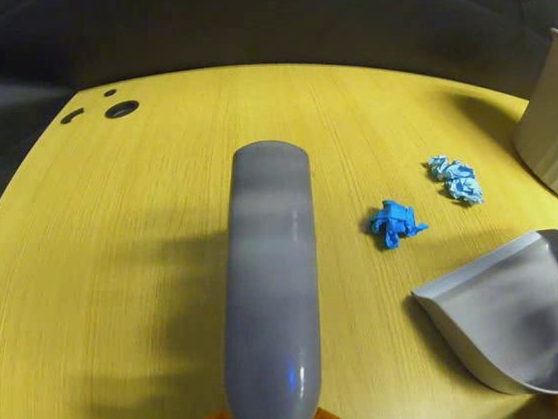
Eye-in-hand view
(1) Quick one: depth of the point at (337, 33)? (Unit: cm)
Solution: 44.2 centimetres
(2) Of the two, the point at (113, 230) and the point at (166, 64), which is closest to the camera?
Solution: the point at (113, 230)
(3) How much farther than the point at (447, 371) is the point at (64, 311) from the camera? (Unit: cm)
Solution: 2.8 centimetres
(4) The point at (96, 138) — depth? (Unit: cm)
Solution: 37.3 centimetres
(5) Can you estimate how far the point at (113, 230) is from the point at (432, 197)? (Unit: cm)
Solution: 31.5 centimetres
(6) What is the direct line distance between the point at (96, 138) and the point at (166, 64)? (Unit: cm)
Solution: 21.3 centimetres
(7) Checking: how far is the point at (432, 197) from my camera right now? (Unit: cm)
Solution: 30.4 centimetres
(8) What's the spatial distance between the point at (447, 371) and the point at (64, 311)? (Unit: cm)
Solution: 31.4 centimetres
